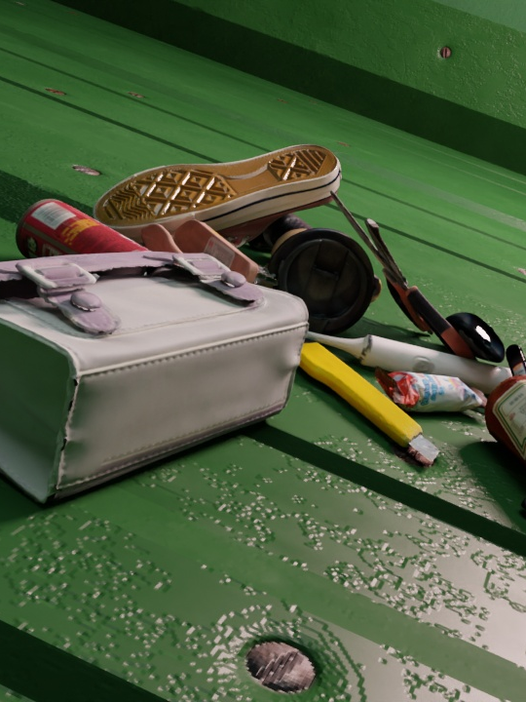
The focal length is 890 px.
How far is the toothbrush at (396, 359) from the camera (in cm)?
74.3
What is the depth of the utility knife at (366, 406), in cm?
65.3
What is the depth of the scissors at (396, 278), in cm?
77.6
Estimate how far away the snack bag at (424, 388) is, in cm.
69.5
